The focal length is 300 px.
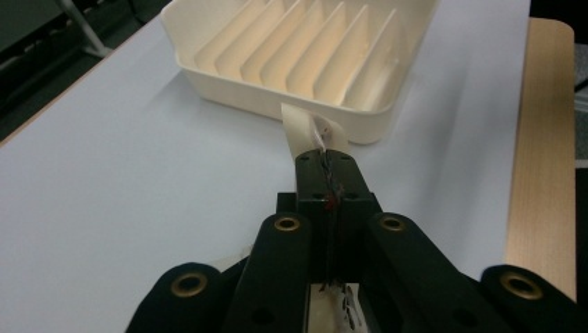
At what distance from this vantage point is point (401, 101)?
11.73 inches

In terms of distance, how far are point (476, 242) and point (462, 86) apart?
0.540ft

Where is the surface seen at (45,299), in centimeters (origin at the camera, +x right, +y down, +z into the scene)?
(-19.0, 10.2, 22.9)

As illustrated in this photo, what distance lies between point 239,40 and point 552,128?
302 mm

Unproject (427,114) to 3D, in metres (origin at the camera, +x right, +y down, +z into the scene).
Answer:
(0.129, -0.049, 0.285)

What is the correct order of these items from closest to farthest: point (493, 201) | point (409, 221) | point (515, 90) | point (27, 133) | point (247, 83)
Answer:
point (409, 221), point (493, 201), point (247, 83), point (515, 90), point (27, 133)

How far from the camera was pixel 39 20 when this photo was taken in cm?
132.7

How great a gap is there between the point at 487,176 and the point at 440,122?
6.4 cm

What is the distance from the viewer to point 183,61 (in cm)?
29.8

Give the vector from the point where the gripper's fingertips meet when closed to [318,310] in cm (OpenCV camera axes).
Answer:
(-0.3, 3.4, -2.8)

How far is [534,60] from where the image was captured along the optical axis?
0.326m

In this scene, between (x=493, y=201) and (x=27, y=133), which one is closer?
(x=493, y=201)

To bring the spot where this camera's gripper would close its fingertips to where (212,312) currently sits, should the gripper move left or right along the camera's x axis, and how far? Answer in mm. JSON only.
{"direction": "left", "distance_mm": 25}

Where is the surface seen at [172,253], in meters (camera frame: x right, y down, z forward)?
(-0.095, 0.069, 0.238)

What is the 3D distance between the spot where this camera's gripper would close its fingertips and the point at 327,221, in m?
0.033

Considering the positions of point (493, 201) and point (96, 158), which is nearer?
point (493, 201)

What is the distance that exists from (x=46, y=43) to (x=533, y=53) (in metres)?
2.126

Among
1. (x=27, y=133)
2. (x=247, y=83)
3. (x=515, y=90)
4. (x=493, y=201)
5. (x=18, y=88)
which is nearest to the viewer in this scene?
(x=493, y=201)

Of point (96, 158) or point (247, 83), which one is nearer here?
point (247, 83)

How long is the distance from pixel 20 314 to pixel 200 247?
0.460ft

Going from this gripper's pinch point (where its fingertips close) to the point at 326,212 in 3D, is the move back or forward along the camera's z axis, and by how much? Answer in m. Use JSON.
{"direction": "back", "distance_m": 0.033}

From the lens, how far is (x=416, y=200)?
0.237 m

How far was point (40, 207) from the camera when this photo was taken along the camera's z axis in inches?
11.03

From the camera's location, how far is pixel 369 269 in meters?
0.076

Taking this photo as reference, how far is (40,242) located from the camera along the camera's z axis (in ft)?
0.848

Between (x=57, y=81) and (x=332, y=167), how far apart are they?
193.9 centimetres

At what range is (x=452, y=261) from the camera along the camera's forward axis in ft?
0.681
